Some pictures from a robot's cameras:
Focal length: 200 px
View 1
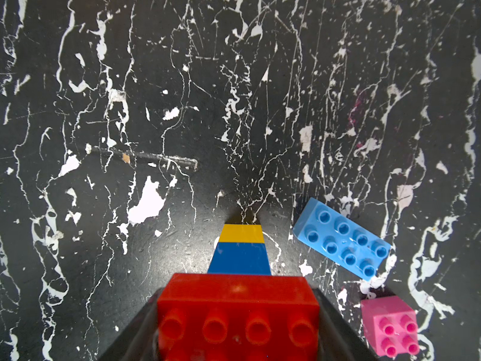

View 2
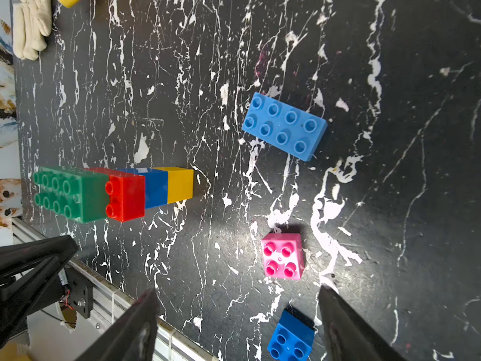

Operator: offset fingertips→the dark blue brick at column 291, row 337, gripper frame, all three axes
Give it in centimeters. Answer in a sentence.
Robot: Move 4.3 centimetres right, 10.3 centimetres down and 3.8 centimetres forward.
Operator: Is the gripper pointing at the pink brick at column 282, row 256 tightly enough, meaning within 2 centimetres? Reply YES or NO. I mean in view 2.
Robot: NO
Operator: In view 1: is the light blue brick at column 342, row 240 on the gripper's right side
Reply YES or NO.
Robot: YES
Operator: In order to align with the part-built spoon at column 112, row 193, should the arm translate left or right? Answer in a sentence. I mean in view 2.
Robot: The answer is left.
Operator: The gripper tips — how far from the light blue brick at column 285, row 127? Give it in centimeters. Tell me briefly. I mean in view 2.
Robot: Looks like 11.9 centimetres.
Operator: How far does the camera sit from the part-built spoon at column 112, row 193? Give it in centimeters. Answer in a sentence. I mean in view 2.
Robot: I'd say 14.8 centimetres.
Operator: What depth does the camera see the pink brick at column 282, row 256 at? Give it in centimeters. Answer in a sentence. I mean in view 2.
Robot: The depth is 17.2 centimetres.
